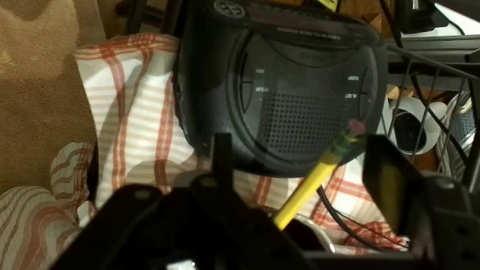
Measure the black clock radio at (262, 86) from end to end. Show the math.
Actual size ≈ 13.4 cm
Edge pixels: (174, 69), (381, 110)
Apparent size = √((381 − 174)² + (110 − 69)²) = 211 px
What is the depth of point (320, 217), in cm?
30.6
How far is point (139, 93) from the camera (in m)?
0.255
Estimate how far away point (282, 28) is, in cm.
24.5
